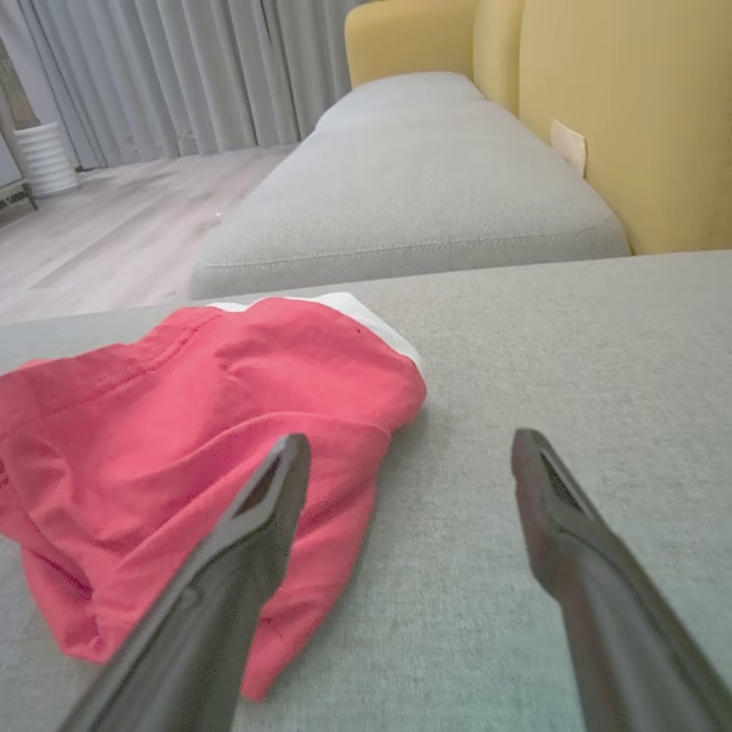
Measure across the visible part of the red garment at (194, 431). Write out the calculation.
True size ≈ 15.1 cm
Opposite edges: (65, 650), (274, 298)
Size in the image = √((274 − 65)² + (650 − 298)²) = 409 px
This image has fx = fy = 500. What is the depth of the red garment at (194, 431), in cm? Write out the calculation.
Depth = focal length × true size ÷ size in the image = 500 × 15.1 ÷ 409 = 18.5 cm
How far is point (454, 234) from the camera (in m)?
0.58
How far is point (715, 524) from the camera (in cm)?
18.2
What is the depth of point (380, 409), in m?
0.20
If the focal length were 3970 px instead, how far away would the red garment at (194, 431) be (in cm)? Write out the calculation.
Depth = focal length × true size ÷ size in the image = 3970 × 15.1 ÷ 409 = 146.6 cm
